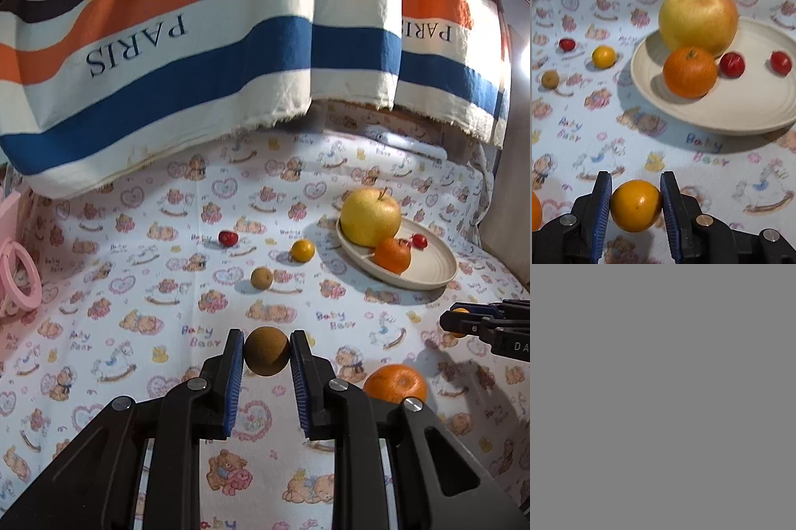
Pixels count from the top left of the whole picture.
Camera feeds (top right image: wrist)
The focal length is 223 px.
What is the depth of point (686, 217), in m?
0.082
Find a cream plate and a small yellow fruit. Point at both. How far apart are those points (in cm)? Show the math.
Cream plate: at (777, 108), depth ≈ 17.2 cm
Small yellow fruit: at (604, 56), depth ≈ 25.9 cm
Difference in the image plane ≈ 17.9 cm
Depth difference = 25.9 − 17.2 = 8.7 cm
Total distance = √(difference in the image plane² + depth difference²) = √(17.9² + 8.7²) = 19.9 cm
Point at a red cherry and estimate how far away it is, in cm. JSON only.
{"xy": [567, 44], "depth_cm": 32.1}
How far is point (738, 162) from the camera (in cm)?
15.4
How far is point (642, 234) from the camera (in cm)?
13.5
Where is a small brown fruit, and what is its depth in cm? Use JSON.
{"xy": [550, 78], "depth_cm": 25.8}
